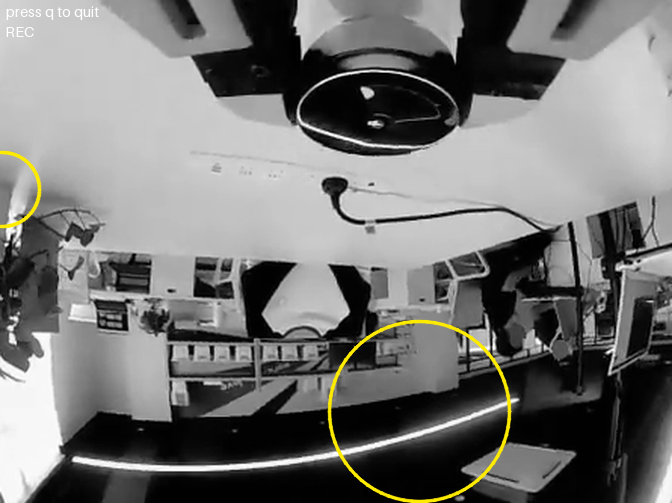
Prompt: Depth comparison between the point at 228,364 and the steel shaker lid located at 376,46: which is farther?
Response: the point at 228,364

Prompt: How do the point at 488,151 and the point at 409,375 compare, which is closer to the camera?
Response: the point at 488,151

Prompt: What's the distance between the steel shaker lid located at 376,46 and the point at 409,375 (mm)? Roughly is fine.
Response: 6065mm

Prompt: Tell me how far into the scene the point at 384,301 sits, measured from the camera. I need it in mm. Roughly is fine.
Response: 3767mm

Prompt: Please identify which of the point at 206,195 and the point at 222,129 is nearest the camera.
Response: the point at 222,129

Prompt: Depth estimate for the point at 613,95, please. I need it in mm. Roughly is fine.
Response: 195mm

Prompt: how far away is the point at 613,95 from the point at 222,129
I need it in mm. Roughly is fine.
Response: 411mm

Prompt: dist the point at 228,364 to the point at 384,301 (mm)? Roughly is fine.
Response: 2620mm

